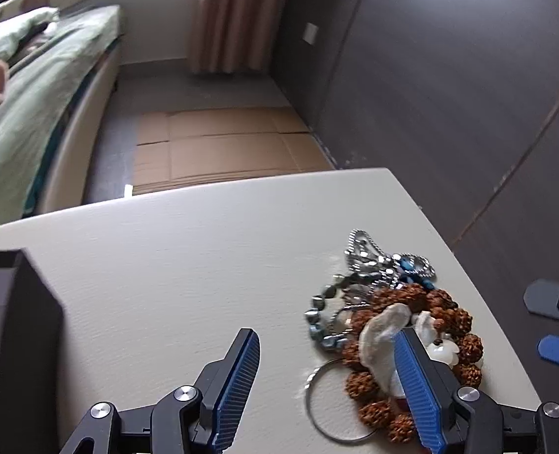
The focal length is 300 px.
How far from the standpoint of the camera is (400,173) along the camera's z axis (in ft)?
2.433

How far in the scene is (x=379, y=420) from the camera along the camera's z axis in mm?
124

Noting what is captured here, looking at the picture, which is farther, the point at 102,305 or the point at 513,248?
the point at 513,248

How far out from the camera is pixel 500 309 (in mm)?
482

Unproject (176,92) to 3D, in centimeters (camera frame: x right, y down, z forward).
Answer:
(-50.1, -63.5, 127.8)

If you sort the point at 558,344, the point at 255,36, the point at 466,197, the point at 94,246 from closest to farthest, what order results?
the point at 558,344 → the point at 94,246 → the point at 466,197 → the point at 255,36

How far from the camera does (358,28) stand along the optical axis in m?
0.804

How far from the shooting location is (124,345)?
146mm

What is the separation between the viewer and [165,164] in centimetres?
93.2

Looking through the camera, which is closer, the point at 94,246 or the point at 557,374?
the point at 94,246

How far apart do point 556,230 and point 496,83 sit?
0.306 m

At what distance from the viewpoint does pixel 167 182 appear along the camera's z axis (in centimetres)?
87.7

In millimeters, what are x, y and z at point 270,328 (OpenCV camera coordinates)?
(-6, 58, 168)

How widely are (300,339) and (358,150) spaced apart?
83.1cm

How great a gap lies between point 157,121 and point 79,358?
115.3cm

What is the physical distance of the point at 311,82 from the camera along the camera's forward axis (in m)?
1.130

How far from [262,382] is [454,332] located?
0.111 m
